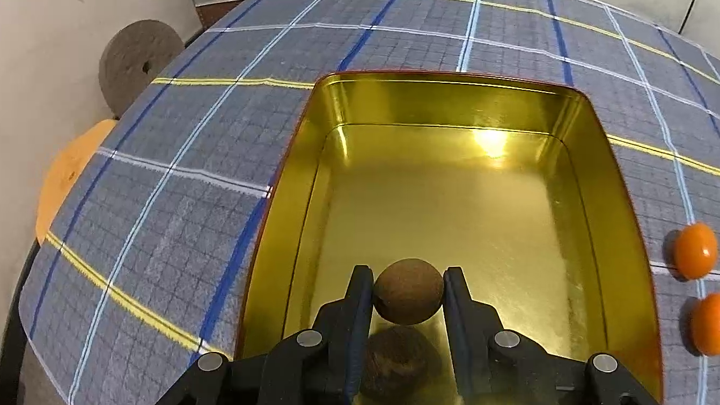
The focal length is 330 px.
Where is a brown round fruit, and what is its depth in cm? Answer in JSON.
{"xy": [408, 291], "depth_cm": 10.7}
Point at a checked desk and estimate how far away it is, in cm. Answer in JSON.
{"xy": [405, 41], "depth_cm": 30.6}
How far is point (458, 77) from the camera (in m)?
0.194
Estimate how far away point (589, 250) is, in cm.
17.6
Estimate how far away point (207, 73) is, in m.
0.292
